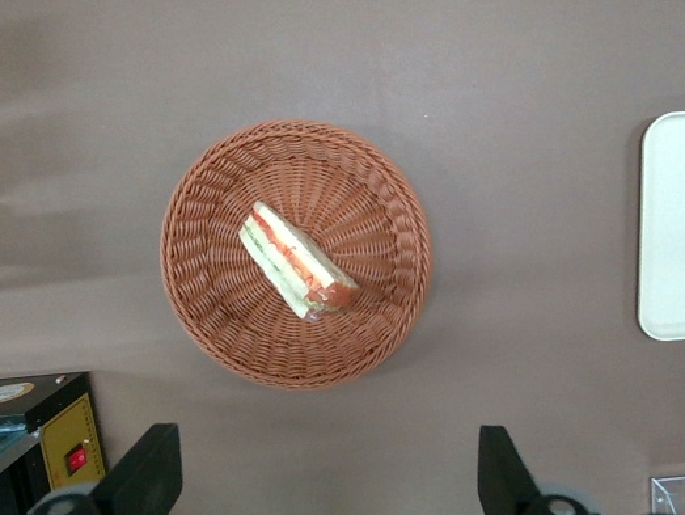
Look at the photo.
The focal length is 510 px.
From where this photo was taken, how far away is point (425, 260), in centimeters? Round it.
I'd estimate 54 centimeters.
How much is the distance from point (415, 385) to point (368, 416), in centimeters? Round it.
My estimate is 7 centimeters.
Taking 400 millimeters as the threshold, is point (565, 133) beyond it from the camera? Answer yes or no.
yes
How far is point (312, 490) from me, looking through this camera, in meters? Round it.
Somewhere near 0.65 meters.
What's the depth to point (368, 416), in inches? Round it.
It's about 25 inches away.
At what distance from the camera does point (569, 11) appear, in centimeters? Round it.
I'd estimate 54 centimeters.
